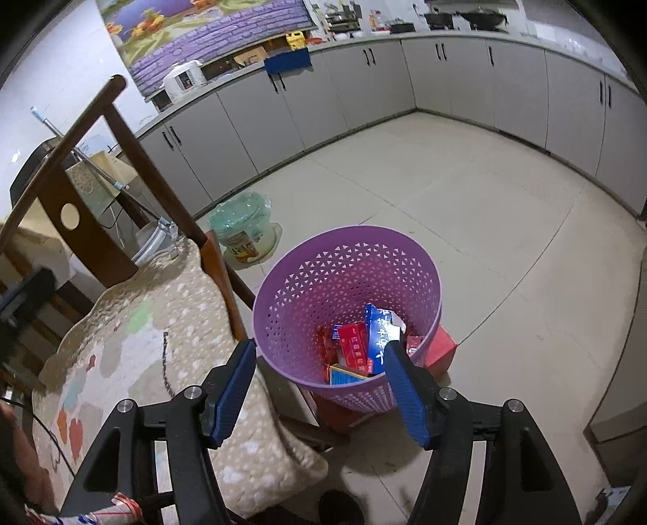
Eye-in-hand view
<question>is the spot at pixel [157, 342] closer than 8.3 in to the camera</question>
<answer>no</answer>
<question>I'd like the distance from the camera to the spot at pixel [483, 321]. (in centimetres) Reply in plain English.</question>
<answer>From the viewpoint of this photo, the spot at pixel [483, 321] is 57 cm away.</answer>
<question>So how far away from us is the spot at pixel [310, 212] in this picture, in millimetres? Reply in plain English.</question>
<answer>The z-distance from the camera to the spot at pixel [310, 212] is 1139 mm.</answer>
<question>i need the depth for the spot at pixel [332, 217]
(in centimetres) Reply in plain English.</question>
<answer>Looking through the camera, the spot at pixel [332, 217] is about 106 cm away.</answer>
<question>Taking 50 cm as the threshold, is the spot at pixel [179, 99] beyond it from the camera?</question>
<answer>yes</answer>
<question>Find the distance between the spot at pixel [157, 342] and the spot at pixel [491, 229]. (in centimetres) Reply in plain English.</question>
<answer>The distance separating the spot at pixel [157, 342] and the spot at pixel [491, 229] is roughly 102 cm.</answer>
